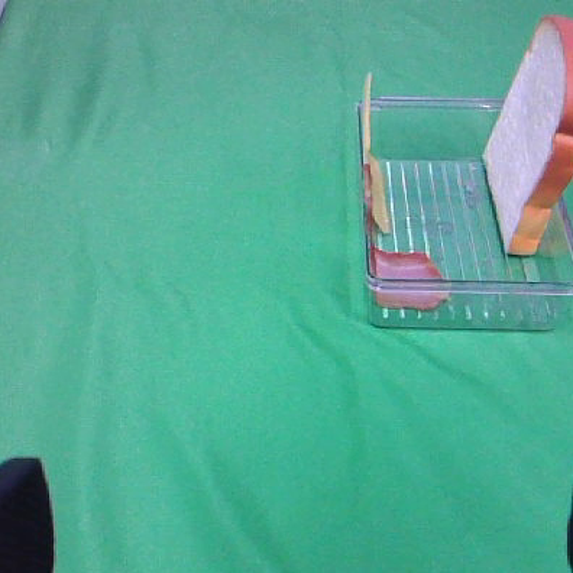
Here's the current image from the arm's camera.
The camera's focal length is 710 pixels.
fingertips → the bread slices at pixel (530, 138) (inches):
16.1
